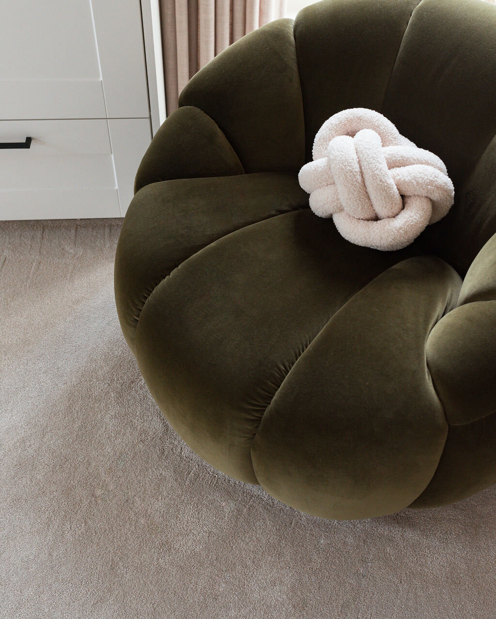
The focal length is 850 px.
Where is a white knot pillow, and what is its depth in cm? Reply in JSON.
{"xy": [375, 181], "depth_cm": 149.0}
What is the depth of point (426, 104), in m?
1.61
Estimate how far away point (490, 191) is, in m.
1.52
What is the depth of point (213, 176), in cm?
170.6
